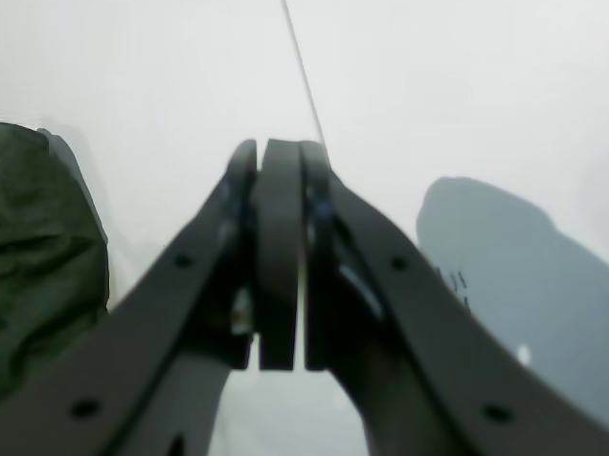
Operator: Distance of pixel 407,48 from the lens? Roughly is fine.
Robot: 177 millimetres
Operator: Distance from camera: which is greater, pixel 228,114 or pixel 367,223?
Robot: Pixel 228,114
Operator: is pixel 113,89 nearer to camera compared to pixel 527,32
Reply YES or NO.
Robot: NO
